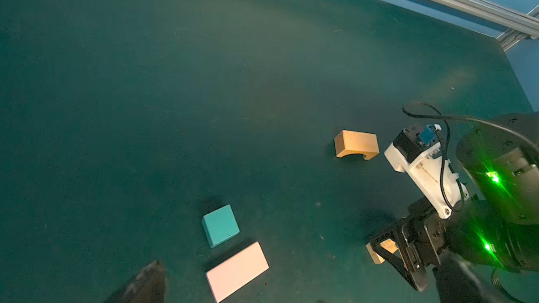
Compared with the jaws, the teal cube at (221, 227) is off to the left.
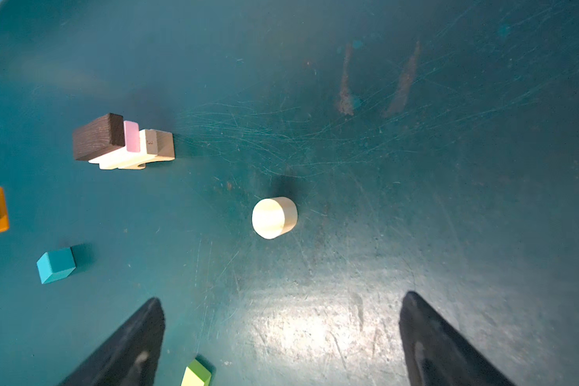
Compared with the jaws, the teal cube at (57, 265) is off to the left.
